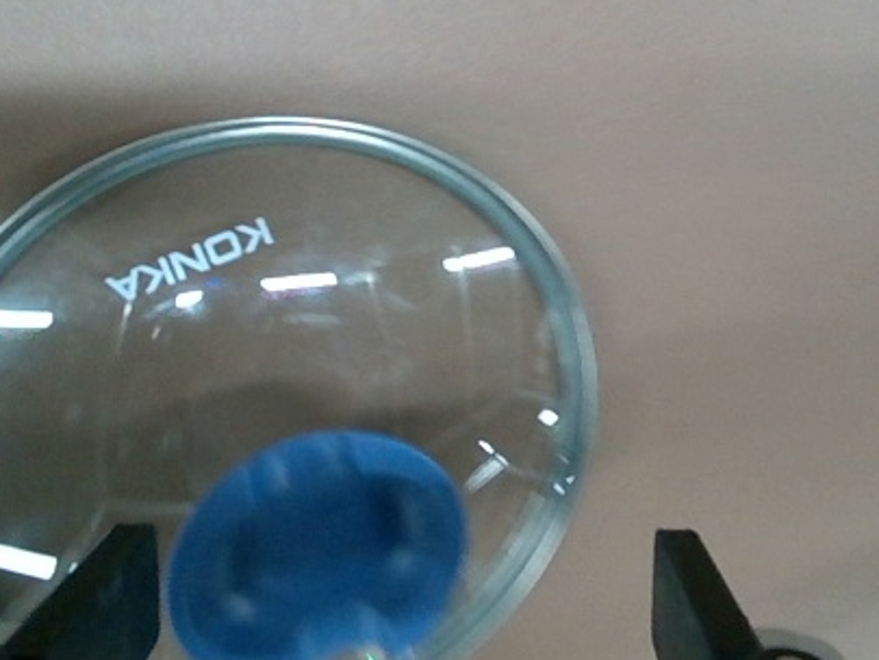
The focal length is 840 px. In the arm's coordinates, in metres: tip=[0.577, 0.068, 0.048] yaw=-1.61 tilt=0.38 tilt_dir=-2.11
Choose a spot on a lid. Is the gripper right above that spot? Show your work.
Lid: pixel (285, 341)
Going straight down, the gripper lands at: (393, 510)
Error right in the image ≈ -0.014 m
Error up in the image ≈ 0.021 m
Image right, in the arm's axes = (cos(yaw), sin(yaw)) = (cos(-1.61), sin(-1.61)) = (-0.039, -0.999)
Image up, in the arm's axes = (-sin(yaw), cos(yaw)) = (0.999, -0.039)
Move = error right × image right + error up × image up = -0.014 × (-0.039, -0.999) + 0.021 × (0.999, -0.039) = (0.022, 0.013) m
Target = tip + move = (0.577, 0.068) + (0.022, 0.013) = (0.599, 0.081) m
Length of the move = √(0.022² + 0.013²) = 0.026 m
Lined up (within 0.02 m)? 0.026 ≥ 0.02, so no
